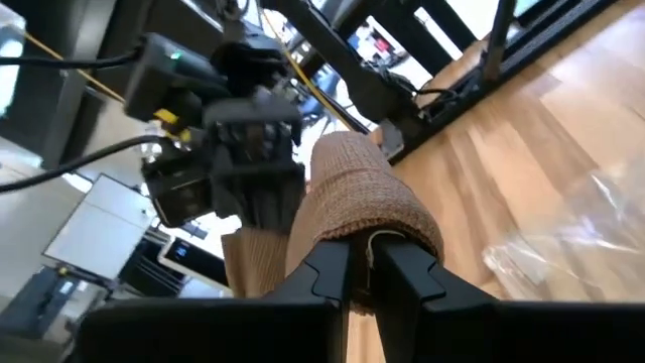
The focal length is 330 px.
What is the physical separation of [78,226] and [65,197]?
20.37 inches

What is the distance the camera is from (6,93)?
11.211ft

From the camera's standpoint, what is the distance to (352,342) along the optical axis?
0.472 metres

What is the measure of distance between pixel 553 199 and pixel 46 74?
185.36 inches

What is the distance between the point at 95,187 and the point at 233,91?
5046 mm

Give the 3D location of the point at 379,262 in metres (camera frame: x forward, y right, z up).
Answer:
(0.085, 0.014, -0.020)

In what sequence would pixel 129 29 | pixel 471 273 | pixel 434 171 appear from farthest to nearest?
1. pixel 129 29
2. pixel 434 171
3. pixel 471 273

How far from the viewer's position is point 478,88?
1.746ft

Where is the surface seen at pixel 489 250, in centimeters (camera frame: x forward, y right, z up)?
(37.8, 19.2, -7.7)

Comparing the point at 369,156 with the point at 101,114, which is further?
the point at 101,114

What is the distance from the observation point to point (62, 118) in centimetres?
382.0

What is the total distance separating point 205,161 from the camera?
0.806ft

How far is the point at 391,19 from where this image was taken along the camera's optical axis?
0.854 metres

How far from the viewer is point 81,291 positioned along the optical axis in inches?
115.78

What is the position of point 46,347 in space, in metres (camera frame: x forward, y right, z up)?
(2.678, -2.315, -1.350)

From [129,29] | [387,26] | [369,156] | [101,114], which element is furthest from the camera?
[101,114]

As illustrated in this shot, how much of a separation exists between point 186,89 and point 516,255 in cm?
36.5

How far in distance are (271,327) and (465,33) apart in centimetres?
150.5

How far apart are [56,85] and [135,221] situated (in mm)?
1879

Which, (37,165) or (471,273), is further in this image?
(37,165)

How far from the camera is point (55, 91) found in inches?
142.13

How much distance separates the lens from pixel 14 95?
367.1 centimetres

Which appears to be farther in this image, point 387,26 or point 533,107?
point 387,26
